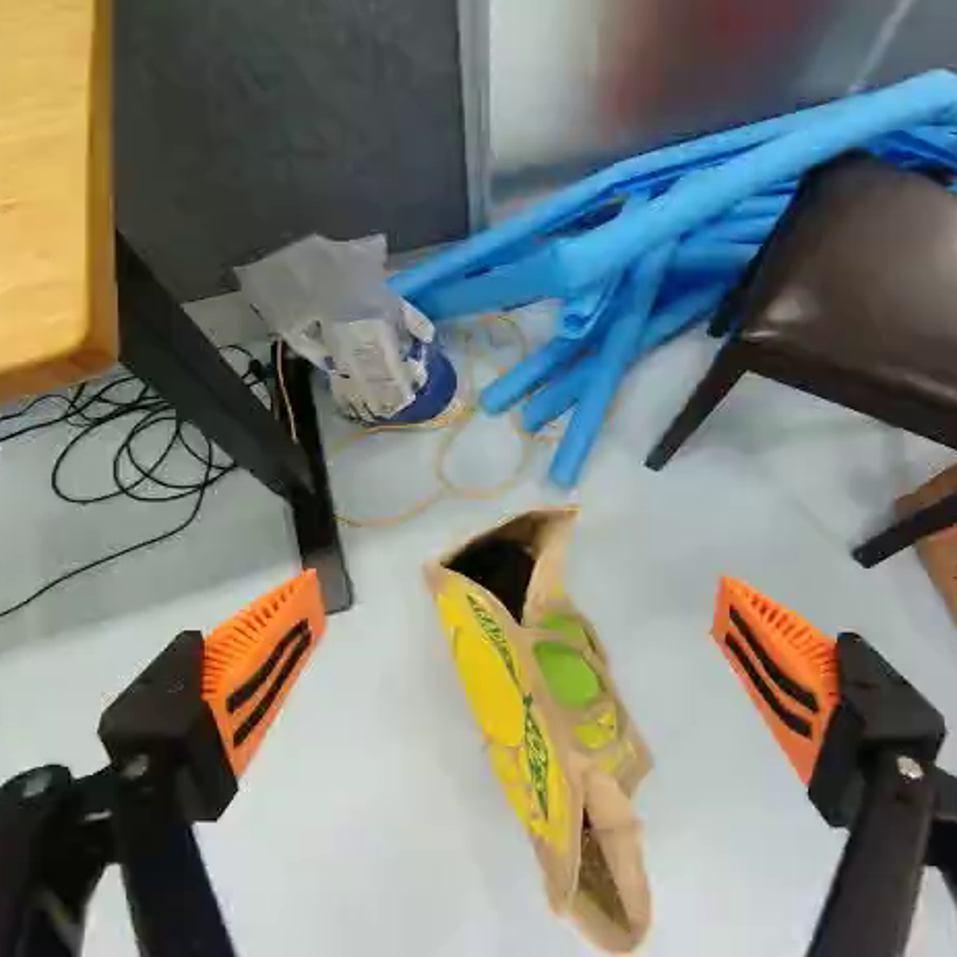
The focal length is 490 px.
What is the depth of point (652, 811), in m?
0.775
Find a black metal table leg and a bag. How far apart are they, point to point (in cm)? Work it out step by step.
Black metal table leg: pixel (174, 358), depth ≈ 46.7 cm
Bag: pixel (565, 749), depth ≈ 54.1 cm
Offset in the image plane ≈ 55.8 cm
Depth offset = 54.1 − 46.7 = 7.4 cm
Distance = √(offset in the image plane² + depth offset²) = √(55.8² + 7.4²) = 56.3 cm
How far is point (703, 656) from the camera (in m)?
0.868
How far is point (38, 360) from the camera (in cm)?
22.5
